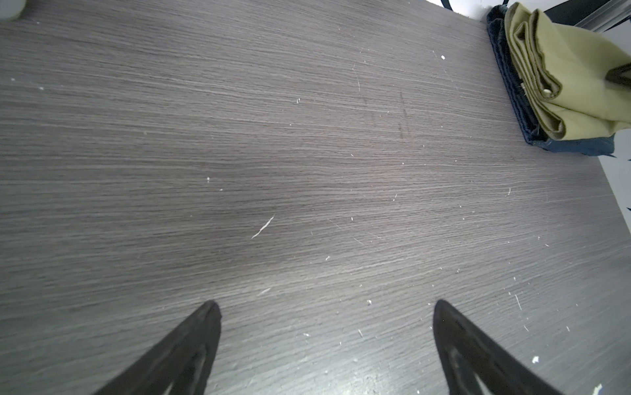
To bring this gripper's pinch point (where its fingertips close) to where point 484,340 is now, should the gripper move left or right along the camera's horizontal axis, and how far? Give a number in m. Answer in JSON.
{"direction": "right", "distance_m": 0.052}

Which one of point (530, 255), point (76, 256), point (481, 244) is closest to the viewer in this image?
point (76, 256)

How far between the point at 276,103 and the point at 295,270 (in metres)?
0.147

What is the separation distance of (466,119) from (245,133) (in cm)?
31.0

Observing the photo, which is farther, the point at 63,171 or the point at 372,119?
the point at 372,119

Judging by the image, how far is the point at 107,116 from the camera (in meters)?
0.162

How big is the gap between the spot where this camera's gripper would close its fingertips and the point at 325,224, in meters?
0.111

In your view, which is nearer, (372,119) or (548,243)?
(372,119)

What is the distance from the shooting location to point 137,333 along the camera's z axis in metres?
0.139

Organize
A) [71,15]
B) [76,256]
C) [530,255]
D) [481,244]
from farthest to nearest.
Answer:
1. [530,255]
2. [481,244]
3. [71,15]
4. [76,256]

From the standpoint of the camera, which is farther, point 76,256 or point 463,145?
point 463,145

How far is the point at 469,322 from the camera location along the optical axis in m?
0.078

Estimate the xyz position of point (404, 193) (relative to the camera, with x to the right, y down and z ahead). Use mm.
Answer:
(91, 4, 246)

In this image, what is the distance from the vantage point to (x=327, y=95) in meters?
0.242

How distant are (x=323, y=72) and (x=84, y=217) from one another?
235mm

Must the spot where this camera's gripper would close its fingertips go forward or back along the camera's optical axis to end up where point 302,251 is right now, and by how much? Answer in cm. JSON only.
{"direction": "forward", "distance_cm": 9.4}

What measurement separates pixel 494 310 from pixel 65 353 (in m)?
0.363

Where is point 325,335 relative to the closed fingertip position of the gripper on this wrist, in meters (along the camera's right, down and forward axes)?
(0.003, 0.060, 0.084)

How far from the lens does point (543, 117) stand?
0.339 m

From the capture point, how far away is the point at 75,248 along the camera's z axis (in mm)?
138

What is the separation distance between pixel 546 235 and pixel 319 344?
36.1 cm

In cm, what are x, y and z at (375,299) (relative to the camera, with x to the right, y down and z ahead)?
(4.8, 9.4, 20.2)

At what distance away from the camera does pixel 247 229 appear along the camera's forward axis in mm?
178

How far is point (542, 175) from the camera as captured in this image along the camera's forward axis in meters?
0.358

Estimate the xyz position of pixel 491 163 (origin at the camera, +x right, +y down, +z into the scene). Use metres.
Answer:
(0.241, -0.034, 0.317)

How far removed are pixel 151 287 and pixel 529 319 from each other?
1.280 ft

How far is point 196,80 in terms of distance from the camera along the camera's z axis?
7.61 inches
